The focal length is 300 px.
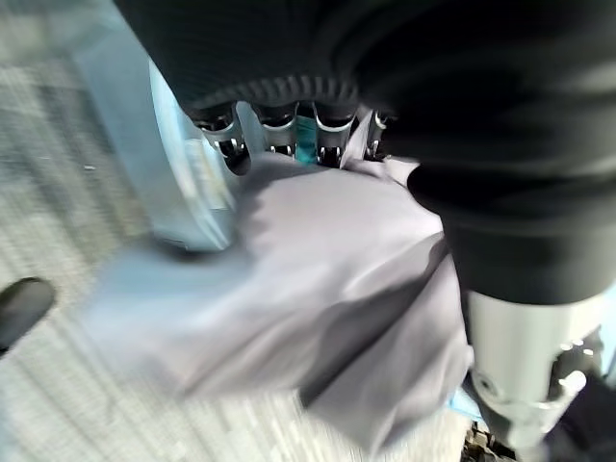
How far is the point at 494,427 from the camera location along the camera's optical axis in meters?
0.108

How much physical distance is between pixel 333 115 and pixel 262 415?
0.912 meters

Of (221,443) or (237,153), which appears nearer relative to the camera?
(237,153)

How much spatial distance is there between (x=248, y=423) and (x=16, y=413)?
0.513 metres

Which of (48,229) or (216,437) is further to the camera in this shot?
(216,437)

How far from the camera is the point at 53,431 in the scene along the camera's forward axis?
47.6 centimetres

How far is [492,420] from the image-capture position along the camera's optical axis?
0.345 feet

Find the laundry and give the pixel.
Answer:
(319, 289)

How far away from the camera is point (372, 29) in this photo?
5.2cm

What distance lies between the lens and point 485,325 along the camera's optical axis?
78mm

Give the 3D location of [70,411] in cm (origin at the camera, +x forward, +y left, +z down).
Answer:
(49.2, 40.0, 26.8)

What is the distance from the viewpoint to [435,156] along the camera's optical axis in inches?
2.35

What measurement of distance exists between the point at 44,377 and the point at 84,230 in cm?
23.3

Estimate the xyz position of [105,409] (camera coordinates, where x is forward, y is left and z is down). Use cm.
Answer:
(53.2, 37.0, 28.5)

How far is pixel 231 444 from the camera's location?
77.9cm

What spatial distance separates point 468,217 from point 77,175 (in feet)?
1.828

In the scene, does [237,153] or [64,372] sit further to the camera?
[64,372]

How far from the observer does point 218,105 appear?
3.76 inches
